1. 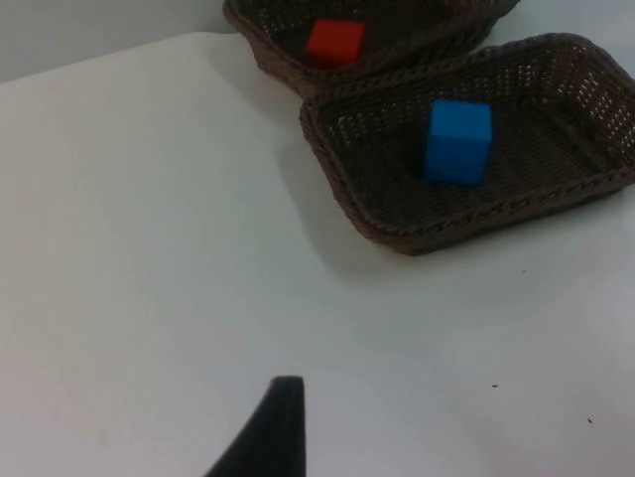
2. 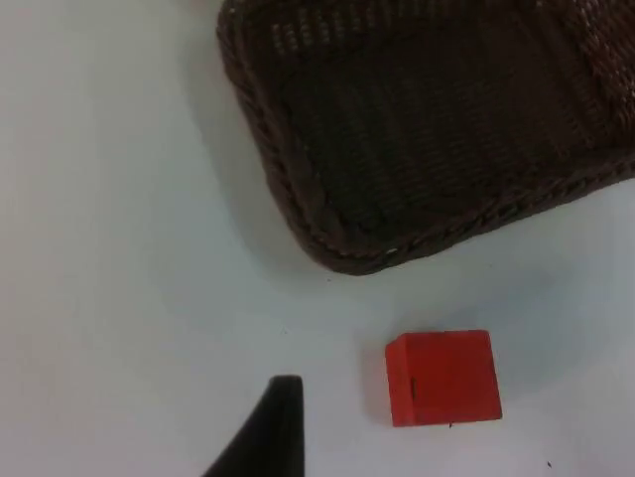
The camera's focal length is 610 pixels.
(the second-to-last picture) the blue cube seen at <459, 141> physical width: 5.1 cm
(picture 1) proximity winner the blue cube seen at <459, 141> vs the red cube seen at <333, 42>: the blue cube
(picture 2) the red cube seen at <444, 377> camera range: 33.1 cm
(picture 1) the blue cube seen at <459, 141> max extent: 7.1 cm
